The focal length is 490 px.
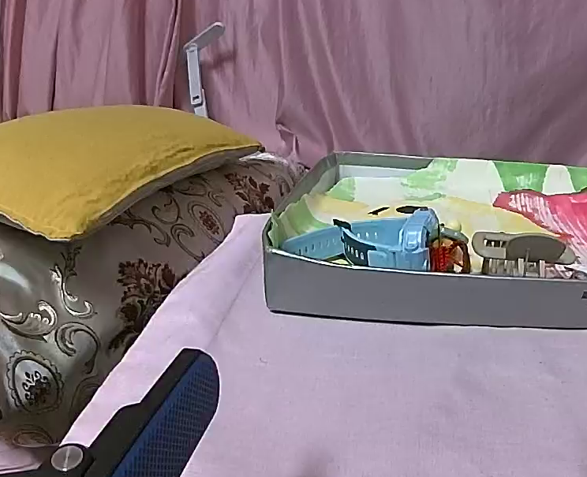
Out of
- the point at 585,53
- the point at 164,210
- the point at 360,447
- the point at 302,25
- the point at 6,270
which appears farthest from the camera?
the point at 302,25

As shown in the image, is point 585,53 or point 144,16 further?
point 144,16

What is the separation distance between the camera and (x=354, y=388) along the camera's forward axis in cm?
20.7

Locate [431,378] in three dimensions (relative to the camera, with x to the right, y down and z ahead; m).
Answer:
(0.061, 0.065, 0.209)

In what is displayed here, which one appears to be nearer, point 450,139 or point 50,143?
point 50,143

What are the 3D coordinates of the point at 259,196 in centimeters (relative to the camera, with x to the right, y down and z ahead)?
(-6.7, -7.9, 93.6)

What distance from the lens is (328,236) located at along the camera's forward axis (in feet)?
1.024

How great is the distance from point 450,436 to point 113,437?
0.137 m

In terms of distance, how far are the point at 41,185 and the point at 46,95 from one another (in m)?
1.412

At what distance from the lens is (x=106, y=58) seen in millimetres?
1479

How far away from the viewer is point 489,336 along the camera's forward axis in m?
0.235

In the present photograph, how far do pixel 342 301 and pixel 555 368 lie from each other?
114 mm

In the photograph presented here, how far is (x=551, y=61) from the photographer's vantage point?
111.3cm

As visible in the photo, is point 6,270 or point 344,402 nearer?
point 344,402

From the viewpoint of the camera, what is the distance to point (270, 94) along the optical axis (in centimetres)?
141.2

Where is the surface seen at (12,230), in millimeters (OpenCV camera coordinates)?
(-343, -5, 514)

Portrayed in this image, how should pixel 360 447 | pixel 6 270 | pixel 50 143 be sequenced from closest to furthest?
pixel 360 447 < pixel 6 270 < pixel 50 143

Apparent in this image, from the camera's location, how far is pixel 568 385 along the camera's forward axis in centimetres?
19.2

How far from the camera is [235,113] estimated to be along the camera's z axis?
1.455 m

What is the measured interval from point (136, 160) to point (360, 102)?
35.26 inches

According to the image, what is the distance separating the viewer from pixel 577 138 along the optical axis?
3.893ft

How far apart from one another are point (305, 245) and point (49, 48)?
169.0cm
